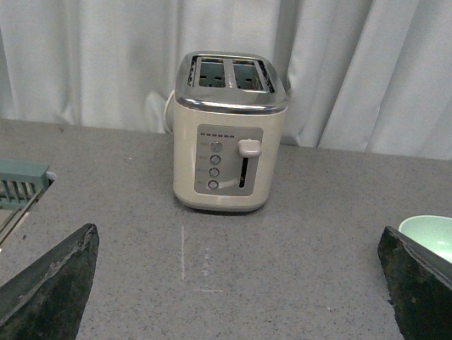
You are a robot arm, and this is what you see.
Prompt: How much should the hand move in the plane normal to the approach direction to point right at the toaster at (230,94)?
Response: right: 0.023 metres / down: 0.061 metres

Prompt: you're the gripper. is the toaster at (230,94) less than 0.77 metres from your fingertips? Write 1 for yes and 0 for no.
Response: 1

